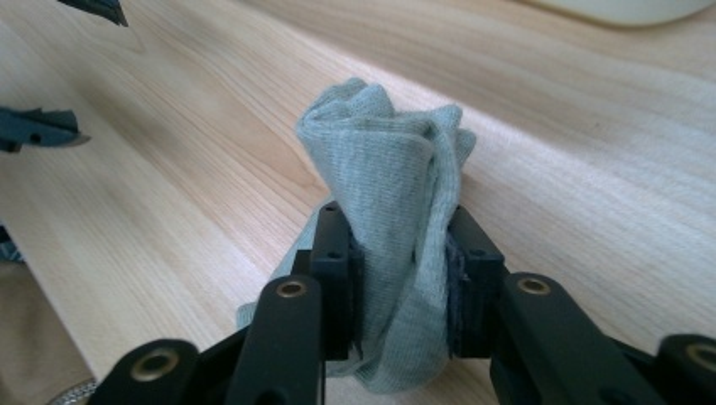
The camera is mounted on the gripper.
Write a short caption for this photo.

Gripper pinching bunched cloth over a wooden table

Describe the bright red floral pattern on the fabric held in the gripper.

The fabric has no red floral pattern; it is a plain, muted grey-green.

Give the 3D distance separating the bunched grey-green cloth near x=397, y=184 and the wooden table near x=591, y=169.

2.8 in.

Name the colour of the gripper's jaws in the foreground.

The gripper's jaws are black.

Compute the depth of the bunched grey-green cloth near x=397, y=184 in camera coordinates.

3.2 in.

